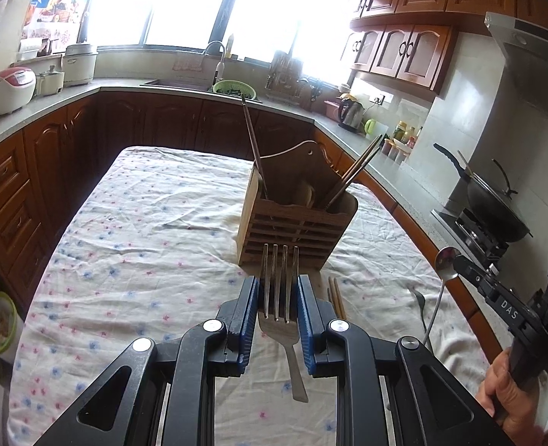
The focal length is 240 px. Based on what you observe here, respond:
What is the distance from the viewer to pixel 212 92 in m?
1.372

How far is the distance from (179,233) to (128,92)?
1.267 m

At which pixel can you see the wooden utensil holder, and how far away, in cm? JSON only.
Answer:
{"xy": [295, 224], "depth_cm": 31.3}

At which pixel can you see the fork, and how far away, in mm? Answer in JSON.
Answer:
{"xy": [280, 303], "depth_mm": 115}

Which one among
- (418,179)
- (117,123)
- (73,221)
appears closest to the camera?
(73,221)

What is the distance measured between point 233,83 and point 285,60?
440 mm

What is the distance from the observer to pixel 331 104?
167.5cm

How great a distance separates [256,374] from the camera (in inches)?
8.60

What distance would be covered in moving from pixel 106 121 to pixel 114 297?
1.424 metres

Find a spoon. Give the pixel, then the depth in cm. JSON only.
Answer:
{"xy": [443, 272], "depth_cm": 20.5}

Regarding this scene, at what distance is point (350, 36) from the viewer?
1444mm

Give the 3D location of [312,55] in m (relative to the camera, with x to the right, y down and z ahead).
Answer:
(0.346, -1.514, 1.723)

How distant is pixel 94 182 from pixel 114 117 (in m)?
0.481

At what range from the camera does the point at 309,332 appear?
0.245ft

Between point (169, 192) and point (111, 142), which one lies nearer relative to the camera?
point (169, 192)

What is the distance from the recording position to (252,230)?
0.307 m

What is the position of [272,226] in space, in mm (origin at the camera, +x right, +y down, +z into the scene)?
(-2, 5, 310)

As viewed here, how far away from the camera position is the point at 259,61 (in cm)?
159.0

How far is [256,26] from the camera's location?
1.490m

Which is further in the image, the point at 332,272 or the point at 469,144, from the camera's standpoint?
the point at 469,144

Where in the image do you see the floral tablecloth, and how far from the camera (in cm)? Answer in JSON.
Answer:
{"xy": [133, 238], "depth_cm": 31.0}
